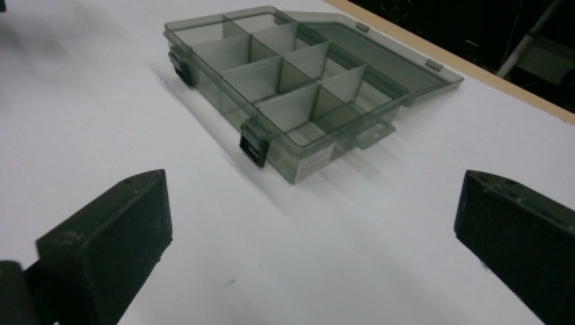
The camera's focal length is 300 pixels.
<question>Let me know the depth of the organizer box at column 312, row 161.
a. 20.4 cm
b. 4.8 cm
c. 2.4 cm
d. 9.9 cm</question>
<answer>a</answer>
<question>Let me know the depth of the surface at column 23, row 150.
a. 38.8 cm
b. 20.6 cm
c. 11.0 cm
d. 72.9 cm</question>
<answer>b</answer>
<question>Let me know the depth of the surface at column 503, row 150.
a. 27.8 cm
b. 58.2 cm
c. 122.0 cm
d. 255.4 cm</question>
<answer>a</answer>
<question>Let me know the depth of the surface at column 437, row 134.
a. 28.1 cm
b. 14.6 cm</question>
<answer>a</answer>
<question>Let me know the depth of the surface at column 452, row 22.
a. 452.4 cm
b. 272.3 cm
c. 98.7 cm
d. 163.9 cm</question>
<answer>d</answer>
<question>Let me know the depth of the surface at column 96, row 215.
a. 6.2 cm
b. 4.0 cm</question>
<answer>a</answer>
